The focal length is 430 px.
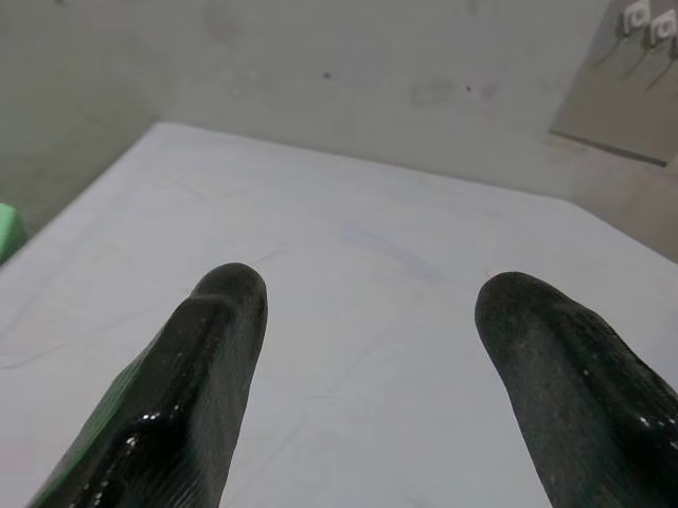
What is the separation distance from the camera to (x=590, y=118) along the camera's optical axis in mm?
866

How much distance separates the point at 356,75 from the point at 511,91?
30.3 cm

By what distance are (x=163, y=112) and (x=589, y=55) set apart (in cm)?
83.3

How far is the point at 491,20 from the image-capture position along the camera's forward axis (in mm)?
796

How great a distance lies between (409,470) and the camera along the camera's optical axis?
19.1cm

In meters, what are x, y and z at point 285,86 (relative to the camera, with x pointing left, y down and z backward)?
(0.108, -0.316, -0.812)

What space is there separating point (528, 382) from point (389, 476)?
0.416 feet

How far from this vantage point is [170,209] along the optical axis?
395mm

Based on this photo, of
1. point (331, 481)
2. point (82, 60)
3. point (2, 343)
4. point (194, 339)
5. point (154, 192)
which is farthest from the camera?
point (82, 60)

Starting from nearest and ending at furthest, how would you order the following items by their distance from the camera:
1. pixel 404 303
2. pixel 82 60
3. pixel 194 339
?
pixel 194 339 < pixel 404 303 < pixel 82 60

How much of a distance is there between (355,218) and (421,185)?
12.84 inches

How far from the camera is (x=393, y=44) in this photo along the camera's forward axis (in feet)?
2.62

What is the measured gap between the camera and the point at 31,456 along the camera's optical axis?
6.33 inches

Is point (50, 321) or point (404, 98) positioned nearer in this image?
point (50, 321)

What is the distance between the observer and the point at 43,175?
2.779 feet

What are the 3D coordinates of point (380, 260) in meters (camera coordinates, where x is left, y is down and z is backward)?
(-0.035, 0.007, -0.394)

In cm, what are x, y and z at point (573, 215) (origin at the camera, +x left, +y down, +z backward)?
(-43.9, -7.1, -81.3)

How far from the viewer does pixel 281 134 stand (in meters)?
0.83

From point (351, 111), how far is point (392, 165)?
5.16 inches

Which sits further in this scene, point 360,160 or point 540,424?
point 360,160

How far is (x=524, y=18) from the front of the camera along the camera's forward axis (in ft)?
2.62

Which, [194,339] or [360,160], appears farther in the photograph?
[360,160]
